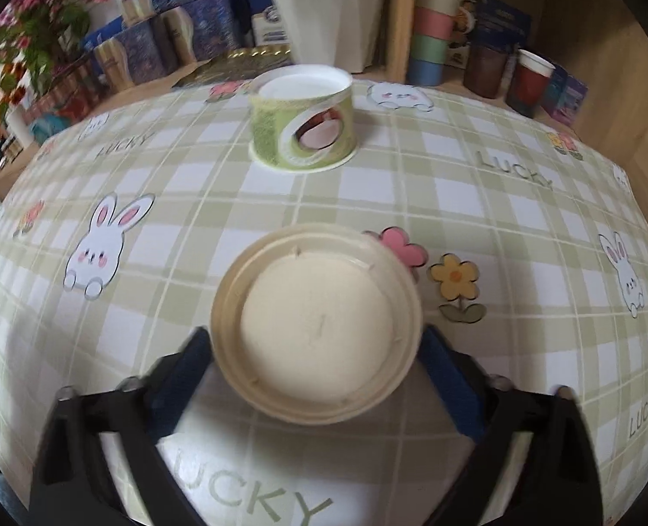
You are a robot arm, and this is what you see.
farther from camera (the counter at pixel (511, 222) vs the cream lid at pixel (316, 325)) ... The counter.
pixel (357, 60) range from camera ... 30.0 centimeters.
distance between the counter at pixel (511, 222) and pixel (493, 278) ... 5.4 centimeters.
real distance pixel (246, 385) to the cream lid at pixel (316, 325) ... 4.3 centimeters.
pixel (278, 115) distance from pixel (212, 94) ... 19.1 centimeters.
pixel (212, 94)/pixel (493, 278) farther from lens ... Pixel (212, 94).
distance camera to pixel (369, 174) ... 17.2 centimeters.
